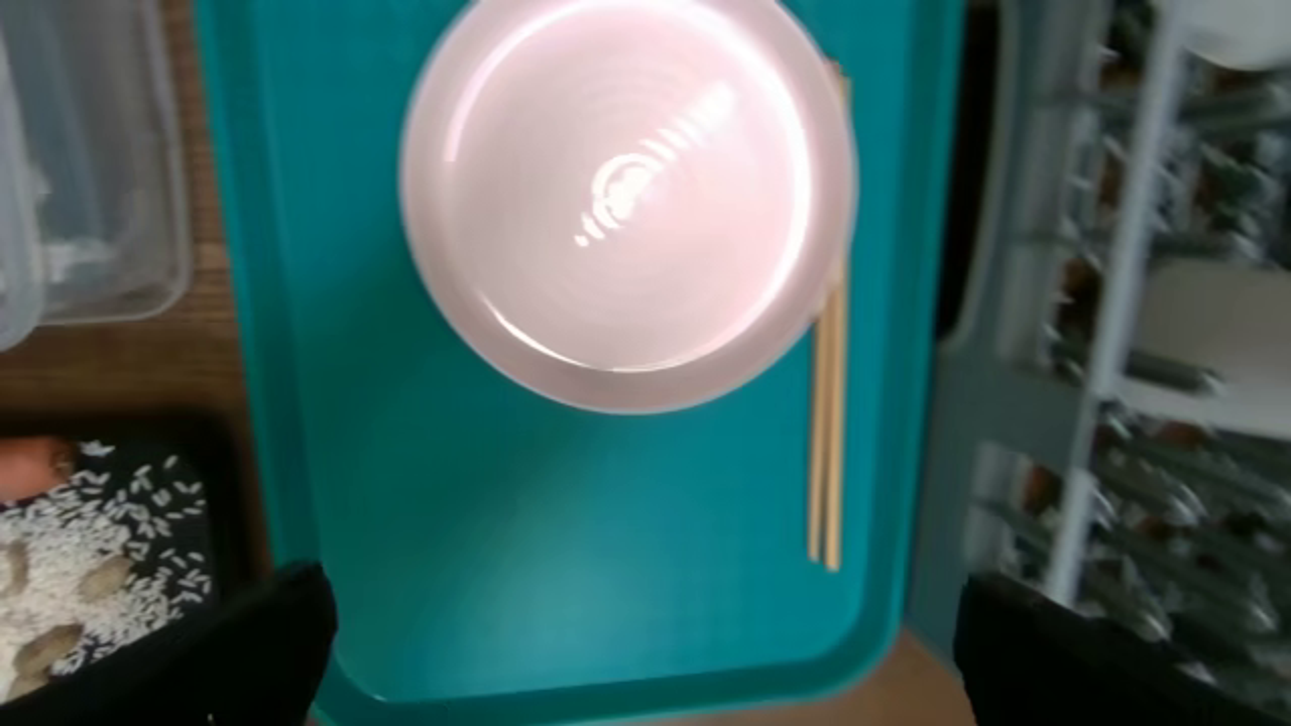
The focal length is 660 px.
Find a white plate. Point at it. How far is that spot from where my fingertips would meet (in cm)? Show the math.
Where the fingertips would meet: at (641, 597), depth ~ 9.5 cm
White plate: at (630, 182), depth ~ 28.3 cm
Ahead = object depth - fingertip depth = 28.3 - 9.5 = 18.8 cm
Right of the fingertips ~ -0.7 cm
Down from the fingertips ~ -11.3 cm
Straight-line distance = sqrt(ahead**2 + right**2 + down**2) = sqrt(18.8**2 + (-0.7)**2 + (-11.3)**2) = 21.9 cm
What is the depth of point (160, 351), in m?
0.273
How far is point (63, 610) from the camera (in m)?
0.285
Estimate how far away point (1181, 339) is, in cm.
27.2
